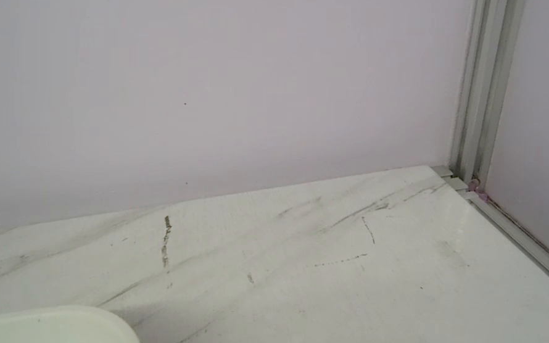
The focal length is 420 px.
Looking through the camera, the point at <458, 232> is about 346 millimetres away.
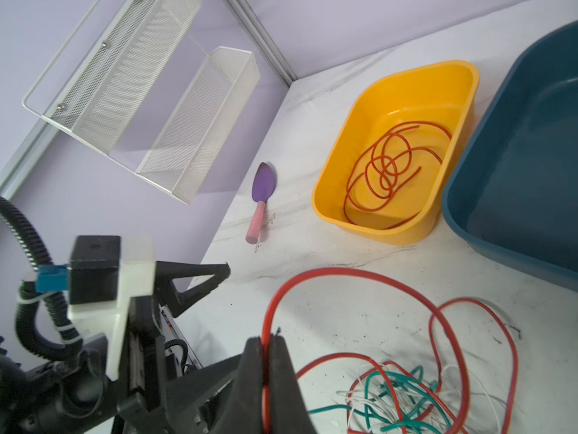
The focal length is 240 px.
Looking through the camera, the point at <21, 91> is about 372 millimetres away.
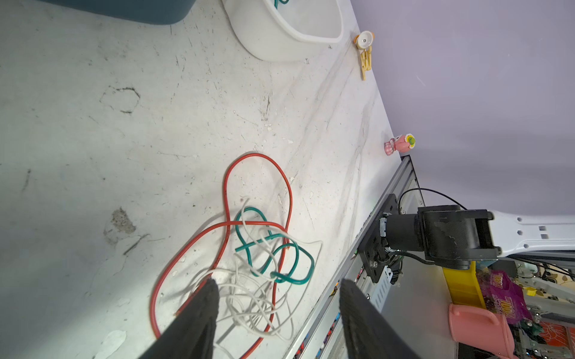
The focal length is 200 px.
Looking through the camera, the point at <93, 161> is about 135 millimetres away.
